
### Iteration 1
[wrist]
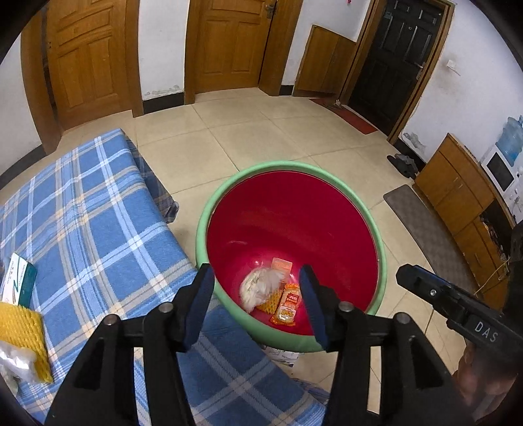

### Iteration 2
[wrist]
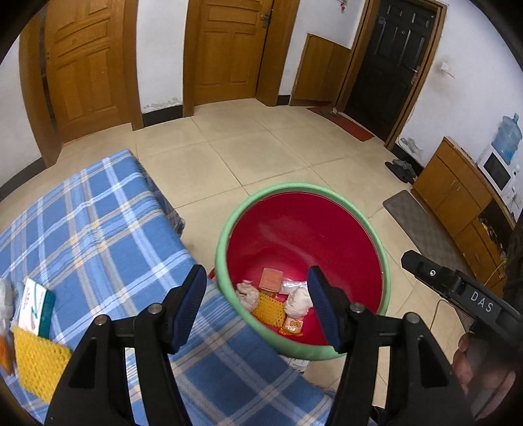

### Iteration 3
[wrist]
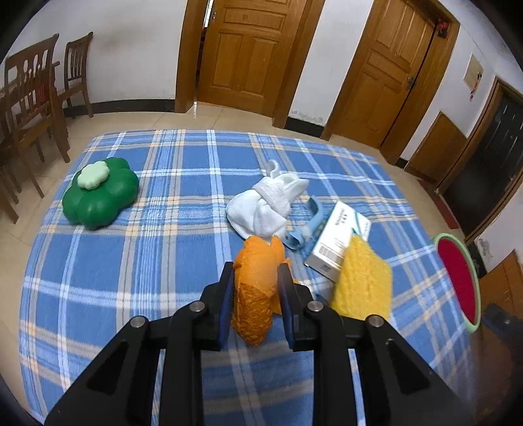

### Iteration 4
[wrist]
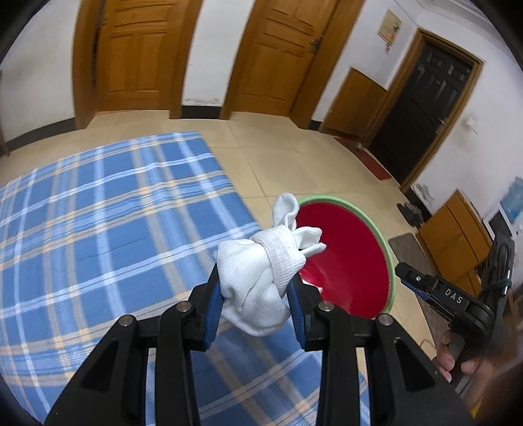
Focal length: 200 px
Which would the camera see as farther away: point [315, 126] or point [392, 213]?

Point [315, 126]

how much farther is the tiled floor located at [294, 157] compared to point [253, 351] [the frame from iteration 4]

137.9 cm

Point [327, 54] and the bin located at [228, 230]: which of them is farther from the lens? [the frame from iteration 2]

Point [327, 54]

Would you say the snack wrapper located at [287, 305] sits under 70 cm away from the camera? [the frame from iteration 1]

Yes

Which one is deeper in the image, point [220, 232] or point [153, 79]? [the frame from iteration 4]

Point [153, 79]

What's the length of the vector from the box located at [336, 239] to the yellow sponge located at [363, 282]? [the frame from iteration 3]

5.3 cm

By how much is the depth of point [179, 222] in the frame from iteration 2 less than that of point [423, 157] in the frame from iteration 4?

102.0 cm

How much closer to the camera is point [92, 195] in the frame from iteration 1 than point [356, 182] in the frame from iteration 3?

11.7 cm

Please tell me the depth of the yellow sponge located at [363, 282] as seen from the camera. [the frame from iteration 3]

13.9 cm

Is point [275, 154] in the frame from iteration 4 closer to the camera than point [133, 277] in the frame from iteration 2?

No

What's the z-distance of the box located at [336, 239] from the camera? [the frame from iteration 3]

18.2 cm

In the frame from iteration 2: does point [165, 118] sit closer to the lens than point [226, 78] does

Yes

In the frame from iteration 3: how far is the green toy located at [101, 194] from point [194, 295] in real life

13.0 cm

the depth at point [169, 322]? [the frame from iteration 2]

6.8 cm

